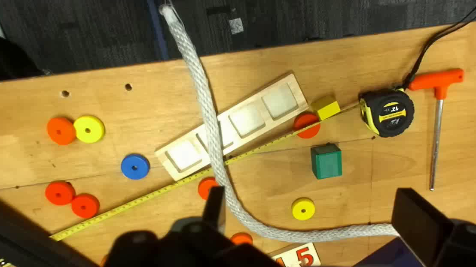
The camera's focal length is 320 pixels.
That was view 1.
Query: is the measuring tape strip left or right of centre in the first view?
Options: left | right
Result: left
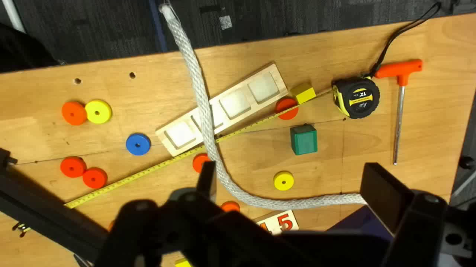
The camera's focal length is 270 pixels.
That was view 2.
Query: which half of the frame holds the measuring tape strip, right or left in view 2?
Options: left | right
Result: left
